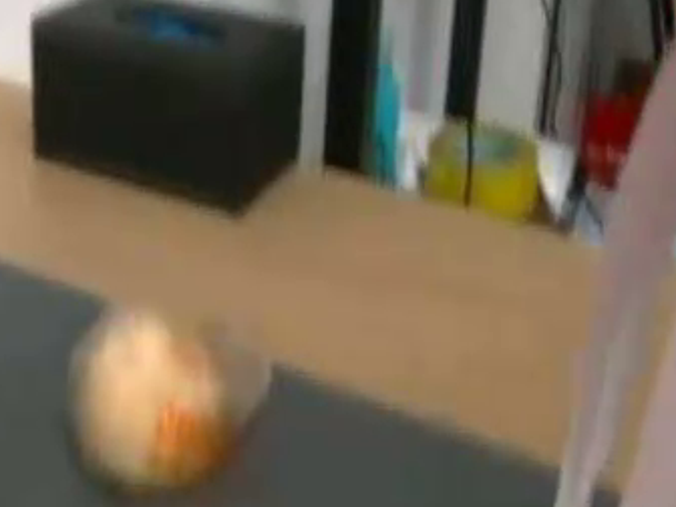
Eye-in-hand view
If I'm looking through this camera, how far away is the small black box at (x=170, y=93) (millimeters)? 774
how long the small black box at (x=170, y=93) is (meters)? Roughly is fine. 0.23
